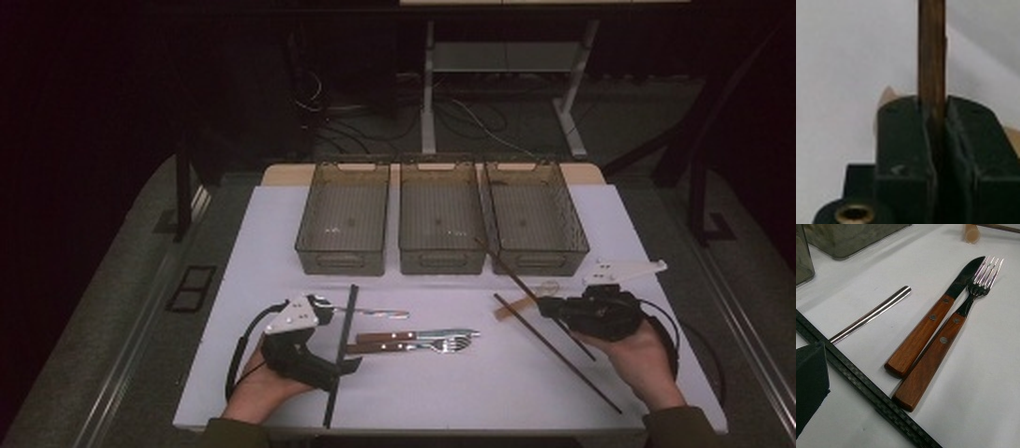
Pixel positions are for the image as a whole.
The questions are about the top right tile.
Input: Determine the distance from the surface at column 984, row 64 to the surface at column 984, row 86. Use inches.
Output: ~0.5 inches
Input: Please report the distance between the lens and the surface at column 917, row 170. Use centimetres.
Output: ~7.4 centimetres
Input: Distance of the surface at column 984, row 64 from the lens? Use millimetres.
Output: ~216 millimetres
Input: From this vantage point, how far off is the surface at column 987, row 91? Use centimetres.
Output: ~20.8 centimetres
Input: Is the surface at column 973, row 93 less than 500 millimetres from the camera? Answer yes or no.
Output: yes
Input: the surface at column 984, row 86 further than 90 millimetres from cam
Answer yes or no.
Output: yes
